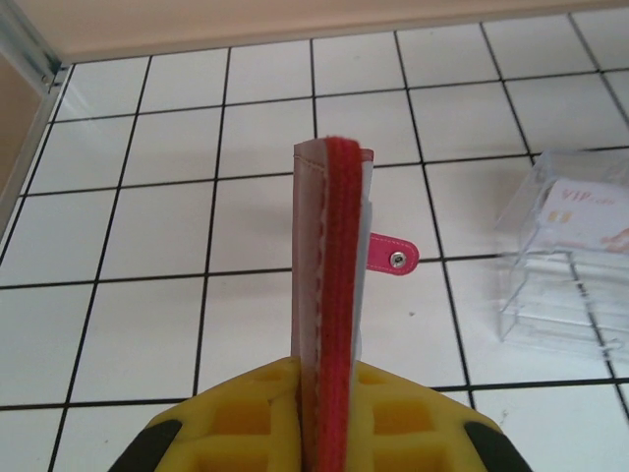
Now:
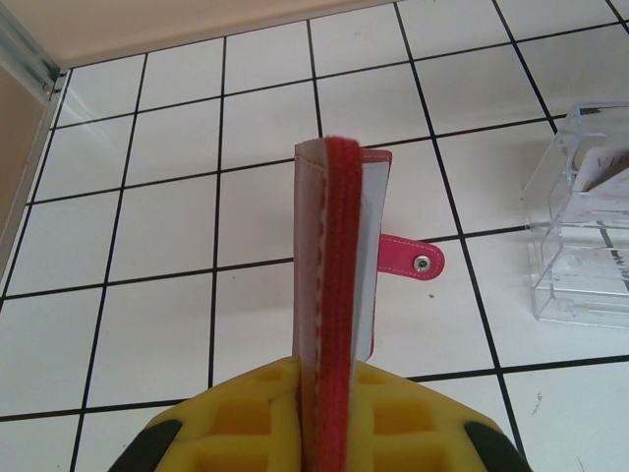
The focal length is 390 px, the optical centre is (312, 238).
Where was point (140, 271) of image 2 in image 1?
[132, 271]
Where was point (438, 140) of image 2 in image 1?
[427, 166]
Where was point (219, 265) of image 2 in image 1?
[211, 270]
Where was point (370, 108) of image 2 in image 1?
[365, 130]
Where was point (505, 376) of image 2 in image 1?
[475, 393]
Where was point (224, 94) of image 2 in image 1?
[225, 104]
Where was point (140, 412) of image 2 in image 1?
[124, 409]
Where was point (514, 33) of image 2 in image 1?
[503, 72]
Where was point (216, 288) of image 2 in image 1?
[207, 293]
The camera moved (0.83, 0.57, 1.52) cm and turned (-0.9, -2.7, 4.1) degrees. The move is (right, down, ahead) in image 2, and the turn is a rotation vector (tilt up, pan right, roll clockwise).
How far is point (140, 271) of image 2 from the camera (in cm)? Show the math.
Same point in image 1: (132, 271)
Lens distortion: small
With the camera's turn undone = (132, 271) rotated by (0.9, 2.7, -4.1) degrees = (157, 276)
Disparity in x = 157 - 140 = 17 px
Pixels from centre = 157 - 312 = -155 px
Depth = (focal length * move right - pixels from centre * move ahead) / disparity = (390 * 0.83 - (-155) * 1.52) / 17 = (323.7 - (-235.6)) / 17 = 559.3 / 17 = 32.9 cm
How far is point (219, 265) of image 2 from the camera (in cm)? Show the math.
Same point in image 1: (211, 270)
Lens distortion: small
With the camera's turn undone = (211, 270) rotated by (0.9, 2.7, -4.1) degrees = (233, 270)
Disparity in x = 233 - 219 = 14 px
Pixels from centre = 233 - 312 = -79 px
Depth = (focal length * move right - pixels from centre * move ahead) / disparity = (390 * 0.83 - (-79) * 1.52) / 14 = (323.7 - (-120.08)) / 14 = 443.78 / 14 = 31.7 cm
